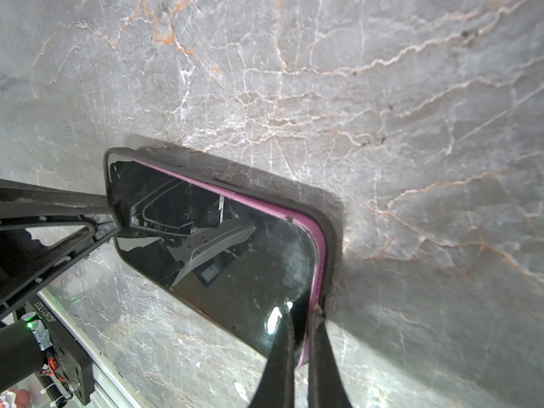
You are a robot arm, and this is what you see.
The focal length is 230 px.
Give me the depth of the point at (134, 90). Report lengths in millimetres. Roughly is fine. ~145 mm
Could you tell me how far apart the point at (324, 23) and the point at (256, 366) really are in millimetres? Roughly is fine. ~161 mm
How far is the point at (256, 366) from me, looking through this camera in millimetres? Roughly is fine. ~139 mm
How much distance separates the camera from the point at (402, 304) in millimetres? Roughly is fine. ~82 mm
Camera-to-point at (431, 29) range in millimetres? Roughly is fine. ~60 mm
depth of the point at (324, 23)
Report lengths in millimetres. Roughly is fine. ~77 mm
